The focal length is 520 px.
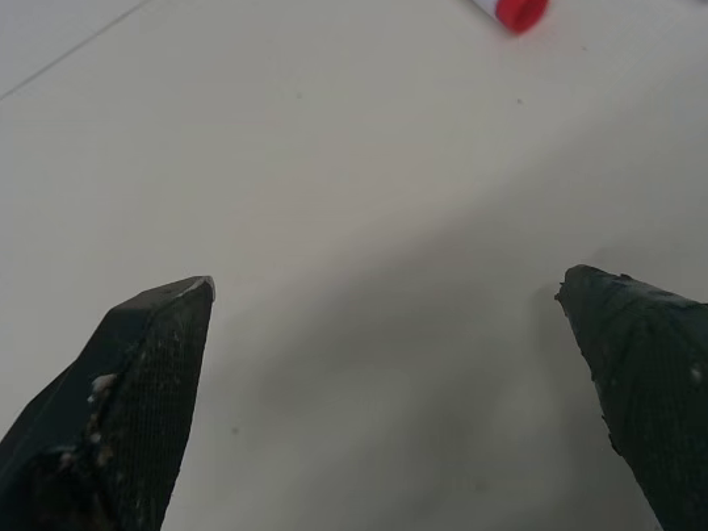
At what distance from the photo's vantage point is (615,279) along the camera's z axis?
3.51 inches

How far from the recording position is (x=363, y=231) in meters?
0.140

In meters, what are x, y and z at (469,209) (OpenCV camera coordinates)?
(0.030, -0.014, 0.134)

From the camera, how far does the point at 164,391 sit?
0.075 meters

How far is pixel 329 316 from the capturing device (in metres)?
0.131

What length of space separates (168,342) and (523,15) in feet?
0.434

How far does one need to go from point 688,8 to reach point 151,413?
0.548 ft

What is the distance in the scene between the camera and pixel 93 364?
0.065 m

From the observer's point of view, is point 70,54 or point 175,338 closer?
point 175,338

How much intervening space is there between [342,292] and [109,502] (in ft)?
0.262

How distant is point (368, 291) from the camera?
0.434 feet

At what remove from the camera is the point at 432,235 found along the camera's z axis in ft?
0.439

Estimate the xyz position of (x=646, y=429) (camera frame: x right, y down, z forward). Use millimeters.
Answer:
(43, 24, 76)

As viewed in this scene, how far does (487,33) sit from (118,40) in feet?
0.552

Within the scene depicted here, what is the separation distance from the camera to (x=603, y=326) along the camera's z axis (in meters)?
0.087

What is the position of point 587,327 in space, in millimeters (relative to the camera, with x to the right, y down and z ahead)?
(41, 11, 92)

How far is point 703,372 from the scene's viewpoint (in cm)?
6.5

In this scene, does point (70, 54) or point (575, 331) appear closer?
point (575, 331)

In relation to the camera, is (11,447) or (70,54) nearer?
(11,447)

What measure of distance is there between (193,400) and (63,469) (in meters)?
0.033

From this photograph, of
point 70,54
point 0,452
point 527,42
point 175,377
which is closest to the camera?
point 0,452

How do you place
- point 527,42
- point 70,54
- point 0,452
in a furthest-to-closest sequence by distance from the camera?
point 70,54 > point 527,42 > point 0,452
